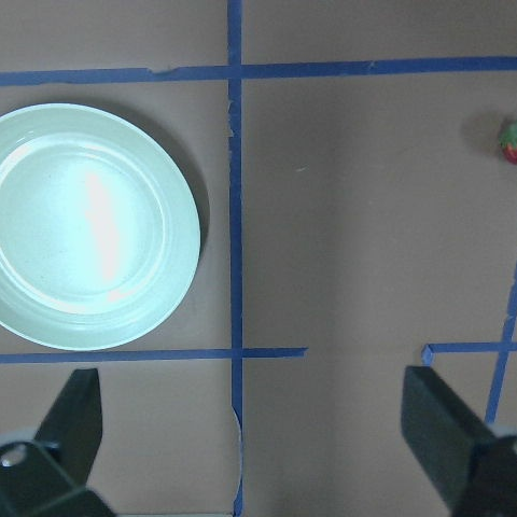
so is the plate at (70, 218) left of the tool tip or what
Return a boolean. true
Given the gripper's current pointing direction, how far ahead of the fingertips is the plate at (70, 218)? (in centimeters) 24.6 cm
